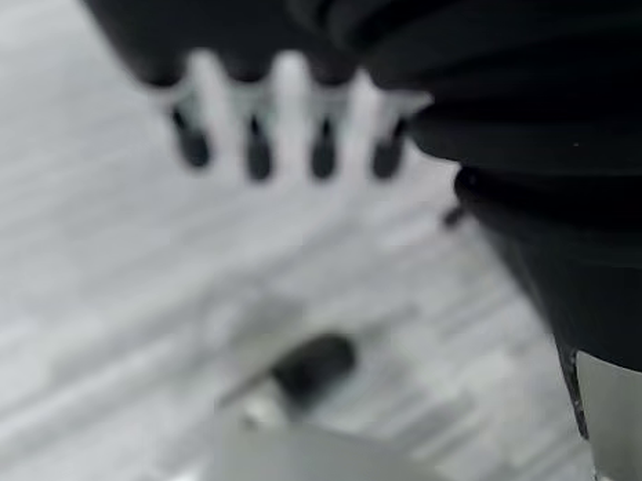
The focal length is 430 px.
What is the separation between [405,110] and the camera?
14.7 cm

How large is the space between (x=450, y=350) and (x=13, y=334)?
1.680 feet

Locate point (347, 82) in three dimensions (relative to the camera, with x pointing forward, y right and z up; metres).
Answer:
(0.131, 0.008, 0.048)

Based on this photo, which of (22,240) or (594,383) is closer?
(594,383)

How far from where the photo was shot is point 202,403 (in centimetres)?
47.7

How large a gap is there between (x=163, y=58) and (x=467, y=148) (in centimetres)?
7.1

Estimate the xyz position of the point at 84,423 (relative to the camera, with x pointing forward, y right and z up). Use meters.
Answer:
(0.458, -0.254, -0.198)

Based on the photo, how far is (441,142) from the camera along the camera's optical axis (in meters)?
0.08

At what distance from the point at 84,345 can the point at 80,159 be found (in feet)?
0.79

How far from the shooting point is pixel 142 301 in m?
0.51

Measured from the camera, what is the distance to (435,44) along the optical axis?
67mm

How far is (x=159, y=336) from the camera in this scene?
0.50 meters

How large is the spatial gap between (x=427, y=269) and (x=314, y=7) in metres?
0.53

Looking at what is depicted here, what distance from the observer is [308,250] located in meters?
0.56

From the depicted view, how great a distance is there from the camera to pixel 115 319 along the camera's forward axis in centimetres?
49.8

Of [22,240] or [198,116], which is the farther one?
[22,240]

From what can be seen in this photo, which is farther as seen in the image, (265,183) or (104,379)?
(265,183)

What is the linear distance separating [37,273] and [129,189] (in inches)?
5.69

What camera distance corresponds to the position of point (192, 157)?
17.0 cm

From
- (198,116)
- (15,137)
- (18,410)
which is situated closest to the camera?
(198,116)

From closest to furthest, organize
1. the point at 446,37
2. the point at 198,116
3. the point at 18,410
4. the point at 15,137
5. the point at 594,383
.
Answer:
1. the point at 446,37
2. the point at 594,383
3. the point at 198,116
4. the point at 18,410
5. the point at 15,137

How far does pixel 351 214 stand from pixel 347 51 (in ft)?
1.67

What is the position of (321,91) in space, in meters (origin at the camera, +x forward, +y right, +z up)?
(0.137, 0.000, 0.047)
